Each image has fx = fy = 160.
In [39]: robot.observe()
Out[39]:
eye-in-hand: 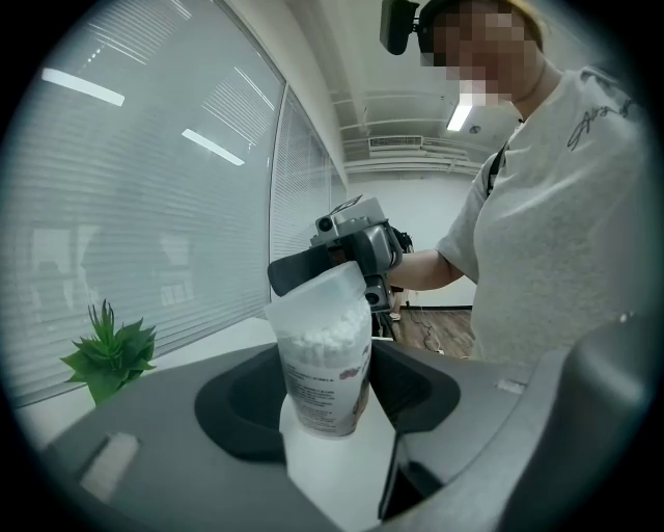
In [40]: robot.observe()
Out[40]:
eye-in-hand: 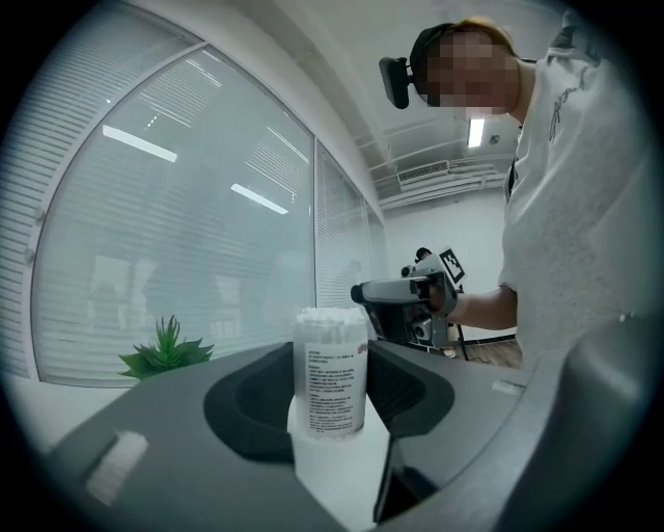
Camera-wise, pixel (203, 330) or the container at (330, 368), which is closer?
The container at (330, 368).
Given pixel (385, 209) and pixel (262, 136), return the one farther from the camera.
Pixel (385, 209).
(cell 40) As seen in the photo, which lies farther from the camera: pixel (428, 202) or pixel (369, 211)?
Pixel (428, 202).
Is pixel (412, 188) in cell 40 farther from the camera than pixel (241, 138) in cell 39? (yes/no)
Yes.
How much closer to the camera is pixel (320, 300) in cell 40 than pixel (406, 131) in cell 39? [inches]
51.9 inches.
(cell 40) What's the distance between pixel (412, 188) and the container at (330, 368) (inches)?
122.6 inches.
